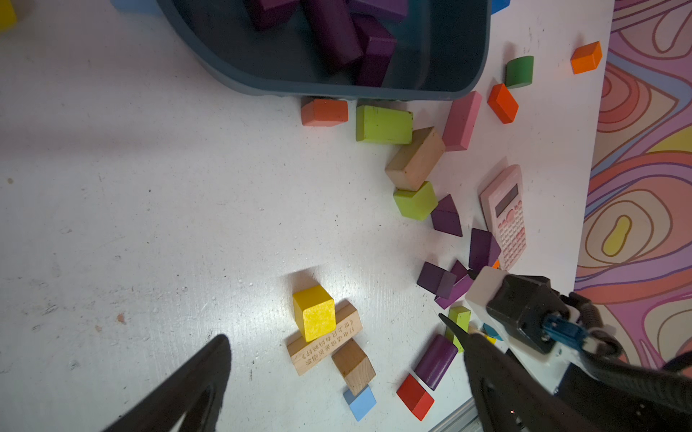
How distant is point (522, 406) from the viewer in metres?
0.066

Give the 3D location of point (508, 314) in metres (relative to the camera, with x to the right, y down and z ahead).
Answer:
(0.103, 0.061, 0.153)

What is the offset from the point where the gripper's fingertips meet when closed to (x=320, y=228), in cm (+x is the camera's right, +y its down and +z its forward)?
(-2.5, -3.7, 13.3)

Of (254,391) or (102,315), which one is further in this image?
(254,391)

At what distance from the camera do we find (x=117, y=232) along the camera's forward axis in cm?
15.7

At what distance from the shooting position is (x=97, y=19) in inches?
5.47

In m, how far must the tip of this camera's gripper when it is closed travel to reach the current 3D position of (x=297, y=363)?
0.155

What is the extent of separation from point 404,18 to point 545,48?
29.9 centimetres

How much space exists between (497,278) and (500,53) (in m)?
0.297

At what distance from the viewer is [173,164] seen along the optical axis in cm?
16.6

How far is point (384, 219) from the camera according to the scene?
0.868 feet

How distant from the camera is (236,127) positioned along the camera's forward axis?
0.181 metres

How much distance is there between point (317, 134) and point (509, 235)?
13.08 inches

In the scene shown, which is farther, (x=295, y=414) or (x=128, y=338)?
(x=295, y=414)

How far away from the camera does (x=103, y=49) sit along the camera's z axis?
5.58 inches

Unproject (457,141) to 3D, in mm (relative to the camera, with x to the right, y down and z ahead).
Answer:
(124, -75, 271)

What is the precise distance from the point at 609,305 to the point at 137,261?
35.15 inches

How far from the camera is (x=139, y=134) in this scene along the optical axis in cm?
15.5

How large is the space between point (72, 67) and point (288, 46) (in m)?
0.129

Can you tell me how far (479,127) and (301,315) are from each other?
12.12 inches

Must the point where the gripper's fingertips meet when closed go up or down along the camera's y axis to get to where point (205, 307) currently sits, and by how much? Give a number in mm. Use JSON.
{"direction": "down", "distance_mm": 20}

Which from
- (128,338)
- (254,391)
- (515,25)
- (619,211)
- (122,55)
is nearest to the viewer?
(122,55)

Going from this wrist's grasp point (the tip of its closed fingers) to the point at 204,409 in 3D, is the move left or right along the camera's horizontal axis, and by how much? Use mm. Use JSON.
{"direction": "left", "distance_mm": 48}

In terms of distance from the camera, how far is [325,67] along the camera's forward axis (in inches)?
8.06

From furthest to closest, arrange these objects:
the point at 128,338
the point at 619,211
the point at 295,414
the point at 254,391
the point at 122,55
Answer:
the point at 619,211 → the point at 295,414 → the point at 254,391 → the point at 128,338 → the point at 122,55

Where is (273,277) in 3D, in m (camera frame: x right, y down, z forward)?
(-0.065, 0.053, 0.213)
